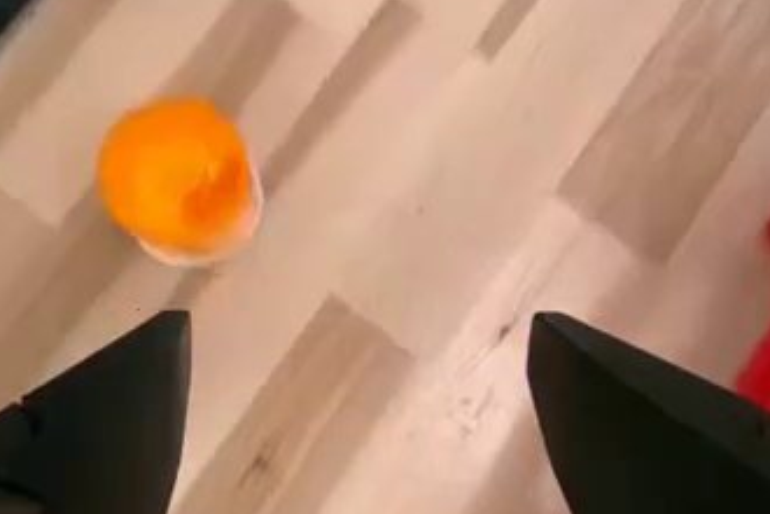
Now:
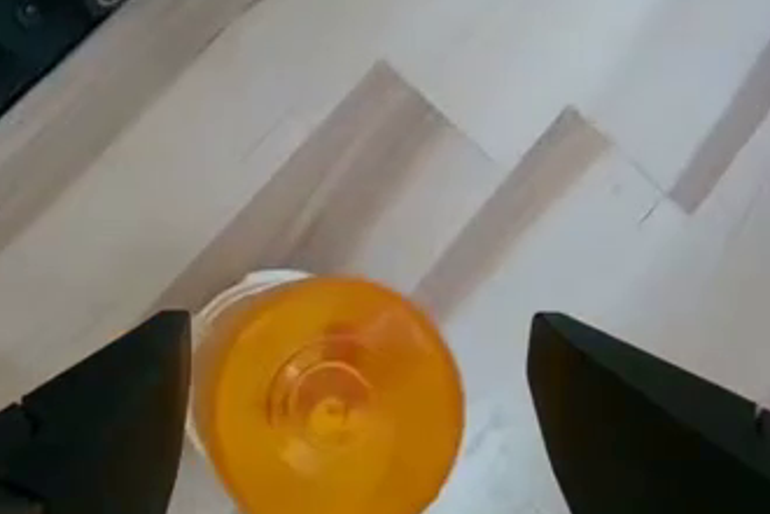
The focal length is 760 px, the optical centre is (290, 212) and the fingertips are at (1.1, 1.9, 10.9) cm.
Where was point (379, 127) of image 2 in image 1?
[252, 23]
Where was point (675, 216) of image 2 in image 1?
[479, 65]
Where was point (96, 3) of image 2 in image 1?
out of view
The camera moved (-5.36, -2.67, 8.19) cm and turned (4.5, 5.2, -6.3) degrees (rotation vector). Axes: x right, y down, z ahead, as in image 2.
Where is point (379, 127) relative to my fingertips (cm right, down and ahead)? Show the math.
In image 1: (252, 23)
Lens distortion: small
Without the rotation = (252, 23) rotated by (-4.5, -5.2, 6.3) degrees = (201, 77)
Shift in x = 201 - 379 = -178 px
Pixels from centre = 201 - 290 = -89 px
Depth = (focal length · move right - pixels from centre · move ahead) / shift = (760 · (-5.36) - (-89) · 8.19) / (-178) = (-4073.6 - (-728.91)) / (-178) = -3344.69 / (-178) = 18.8 cm
Right of the camera = (x - centre x) · depth / focal length = (379 - 290) · 18.8 / 760 = 2.2 cm
Down from the camera = (y - centre y) · depth / focal length = (127 - 212) · 18.8 / 760 = -2.1 cm
From the fingertips = (right, down, depth) - fingertips = (2.2, -2.1, 18.8) - (1.1, 1.9, 10.9) = (1.1, -4.0, 7.9) cm
If I closed now, would that point be between the fingertips? no
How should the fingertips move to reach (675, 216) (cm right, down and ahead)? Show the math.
In image 1: (479, 65)
Lens distortion: small
Without the rotation = (479, 65) rotated by (-4.5, -5.2, 6.3) degrees = (417, 145)
Shift in x = 417 - 675 = -258 px
Pixels from centre = 417 - 290 = 127 px
Depth = (focal length · move right - pixels from centre · move ahead) / shift = (760 · (-5.36) - 127 · 8.19) / (-258) = (-4073.6 - 1040.13) / (-258) = -5113.73 / (-258) = 19.8 cm
Right of the camera = (x - centre x) · depth / focal length = (675 - 290) · 19.8 / 760 = 10.0 cm
Down from the camera = (y - centre y) · depth / focal length = (216 - 212) · 19.8 / 760 = 0.1 cm
From the fingertips = (right, down, depth) - fingertips = (10.0, 0.1, 19.8) - (1.1, 1.9, 10.9) = (8.9, -1.8, 8.9) cm
If I closed now, would that point be between the fingertips? no
